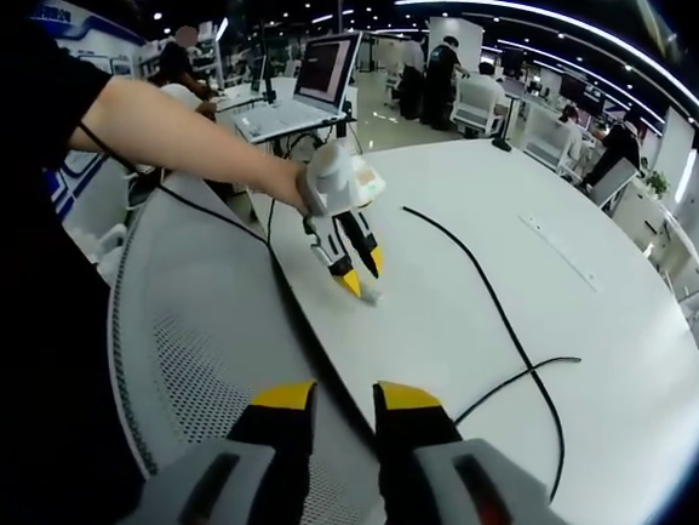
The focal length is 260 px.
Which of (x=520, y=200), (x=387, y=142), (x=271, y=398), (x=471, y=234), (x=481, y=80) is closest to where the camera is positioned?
(x=271, y=398)

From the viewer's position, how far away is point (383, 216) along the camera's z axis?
0.528 metres

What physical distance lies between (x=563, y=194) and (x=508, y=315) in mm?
719

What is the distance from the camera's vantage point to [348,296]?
389 millimetres

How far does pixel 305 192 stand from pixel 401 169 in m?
0.491

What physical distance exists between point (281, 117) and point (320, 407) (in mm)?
693

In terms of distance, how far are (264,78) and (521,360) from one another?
1.641 metres

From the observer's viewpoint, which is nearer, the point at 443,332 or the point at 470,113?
the point at 443,332

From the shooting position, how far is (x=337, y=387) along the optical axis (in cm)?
30.2

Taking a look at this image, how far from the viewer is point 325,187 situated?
0.782ft

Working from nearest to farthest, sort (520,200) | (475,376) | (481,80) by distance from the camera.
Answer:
(475,376)
(520,200)
(481,80)

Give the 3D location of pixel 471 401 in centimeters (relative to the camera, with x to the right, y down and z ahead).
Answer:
(16.1, 18.1, 27.1)

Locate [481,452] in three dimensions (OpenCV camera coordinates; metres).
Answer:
(0.037, 0.052, 0.049)

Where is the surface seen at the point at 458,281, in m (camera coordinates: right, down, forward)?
(0.186, 0.032, 0.409)

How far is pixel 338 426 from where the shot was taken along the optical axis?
254 millimetres

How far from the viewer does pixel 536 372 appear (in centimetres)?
28.5

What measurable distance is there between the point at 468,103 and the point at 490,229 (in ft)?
8.057

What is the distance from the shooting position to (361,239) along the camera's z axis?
33.6 cm

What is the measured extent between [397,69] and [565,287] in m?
4.557

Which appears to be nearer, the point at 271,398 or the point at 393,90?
the point at 271,398

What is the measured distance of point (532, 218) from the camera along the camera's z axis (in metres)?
0.550

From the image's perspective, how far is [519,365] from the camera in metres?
0.298

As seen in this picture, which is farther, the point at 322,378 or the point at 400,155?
the point at 400,155
